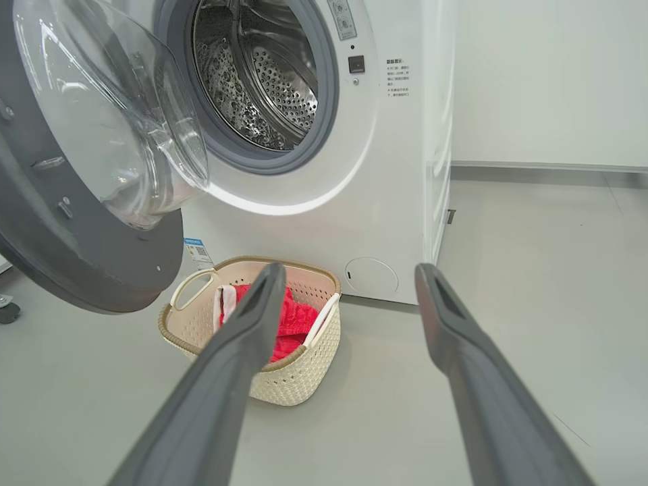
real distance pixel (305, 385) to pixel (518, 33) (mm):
929
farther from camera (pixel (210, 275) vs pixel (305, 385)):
pixel (210, 275)
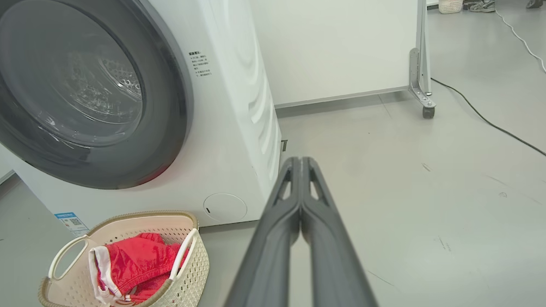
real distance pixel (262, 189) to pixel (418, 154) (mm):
489
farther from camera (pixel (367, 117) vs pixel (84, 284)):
pixel (367, 117)
